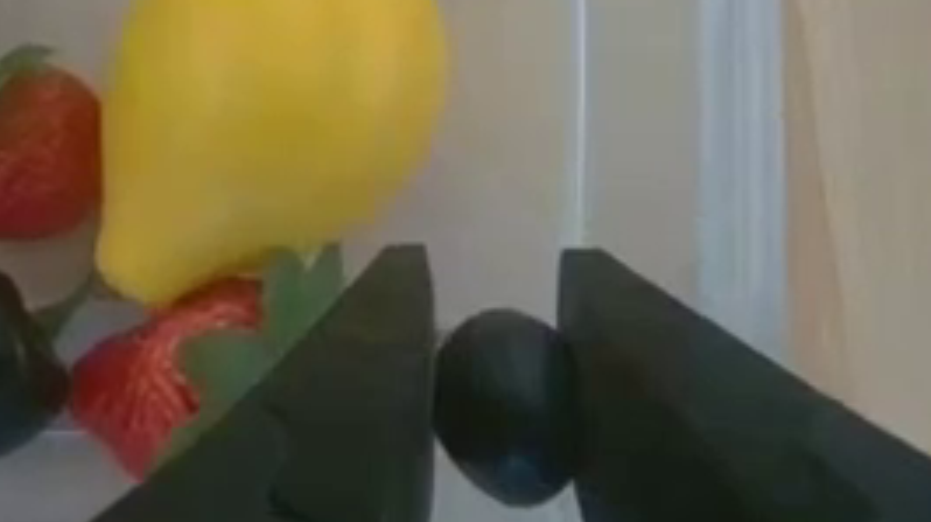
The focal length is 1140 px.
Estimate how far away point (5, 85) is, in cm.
15.0
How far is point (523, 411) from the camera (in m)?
0.097
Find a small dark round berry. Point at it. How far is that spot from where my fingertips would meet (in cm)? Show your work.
Where the fingertips would meet: at (472, 325), depth ≈ 10.9 cm
Small dark round berry: at (498, 401), depth ≈ 9.8 cm
Ahead = object depth − fingertip depth = 9.8 − 10.9 = -1.1 cm
Right of the fingertips ≈ 0.1 cm
Down from the fingertips ≈ 0.5 cm
Total distance = √(ahead² + right² + down²) = √((-1.1)² + 0.1² + 0.5²) = 1.2 cm
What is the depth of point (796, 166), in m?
0.208
